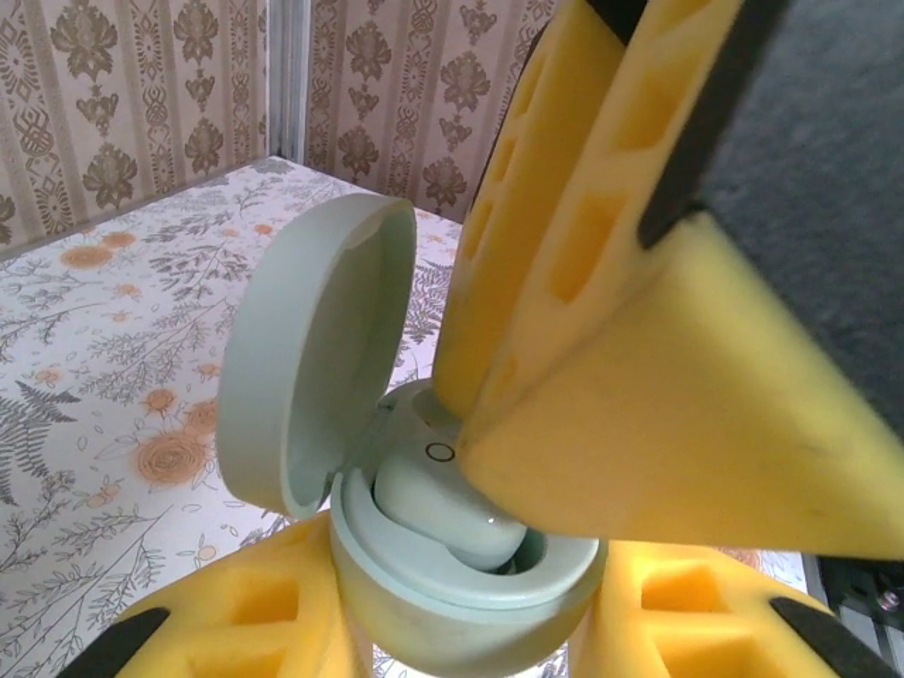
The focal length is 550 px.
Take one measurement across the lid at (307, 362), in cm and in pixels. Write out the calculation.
Actual span ≈ 4.3 cm
Edge pixels: (267, 508), (355, 193)
Span in the image = √((355 − 267)² + (508 − 193)²) = 327 px
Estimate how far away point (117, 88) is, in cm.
56.7
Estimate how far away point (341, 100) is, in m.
0.78
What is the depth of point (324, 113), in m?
0.80
